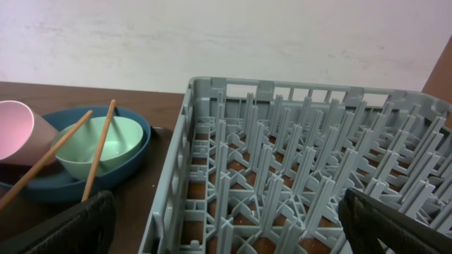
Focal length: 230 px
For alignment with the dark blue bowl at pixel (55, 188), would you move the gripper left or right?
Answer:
left
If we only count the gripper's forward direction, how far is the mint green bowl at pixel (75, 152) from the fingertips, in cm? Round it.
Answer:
22
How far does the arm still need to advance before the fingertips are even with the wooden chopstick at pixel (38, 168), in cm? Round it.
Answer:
14
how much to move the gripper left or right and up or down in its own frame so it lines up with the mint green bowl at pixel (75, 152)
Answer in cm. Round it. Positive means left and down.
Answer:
+23, +11
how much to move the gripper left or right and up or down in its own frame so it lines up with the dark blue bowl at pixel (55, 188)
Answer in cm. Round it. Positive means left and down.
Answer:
+19, +9
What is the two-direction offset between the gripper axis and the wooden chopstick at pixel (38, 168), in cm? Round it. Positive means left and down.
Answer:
+21, +8
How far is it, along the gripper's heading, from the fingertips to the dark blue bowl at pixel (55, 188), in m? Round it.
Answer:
0.12
